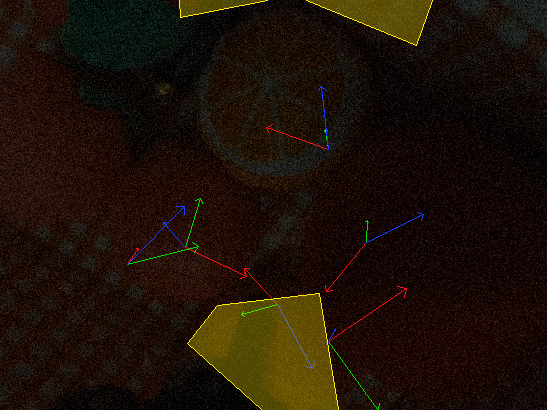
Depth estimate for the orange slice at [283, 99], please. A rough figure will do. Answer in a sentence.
Looking through the camera, the orange slice at [283, 99] is about 19 centimeters away.

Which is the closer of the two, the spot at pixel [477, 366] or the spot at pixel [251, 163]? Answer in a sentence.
In this photo, of the spot at pixel [477, 366] and the spot at pixel [251, 163], the one closer to the camera is the spot at pixel [477, 366].

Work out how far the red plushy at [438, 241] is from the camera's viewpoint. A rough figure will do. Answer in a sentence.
The estimated depth of the red plushy at [438, 241] from the camera is 17 centimeters.

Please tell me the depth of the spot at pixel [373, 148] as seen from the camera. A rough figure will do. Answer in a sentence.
From where the picture was taken, the spot at pixel [373, 148] is about 18 centimeters away.

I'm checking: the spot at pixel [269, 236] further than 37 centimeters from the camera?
Nope

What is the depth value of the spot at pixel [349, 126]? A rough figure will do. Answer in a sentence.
The spot at pixel [349, 126] is at a depth of 19 centimeters.

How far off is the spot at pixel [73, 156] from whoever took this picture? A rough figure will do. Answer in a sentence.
The camera is separated from the spot at pixel [73, 156] by 20 centimeters.

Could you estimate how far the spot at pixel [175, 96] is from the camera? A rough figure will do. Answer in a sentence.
From the lens, the spot at pixel [175, 96] is about 23 centimeters away.

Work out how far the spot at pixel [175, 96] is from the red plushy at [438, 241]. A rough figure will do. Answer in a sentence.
The distance separating the spot at pixel [175, 96] and the red plushy at [438, 241] is roughly 11 centimeters.

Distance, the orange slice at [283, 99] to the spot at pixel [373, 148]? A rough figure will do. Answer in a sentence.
The orange slice at [283, 99] and the spot at pixel [373, 148] are 3 centimeters apart.

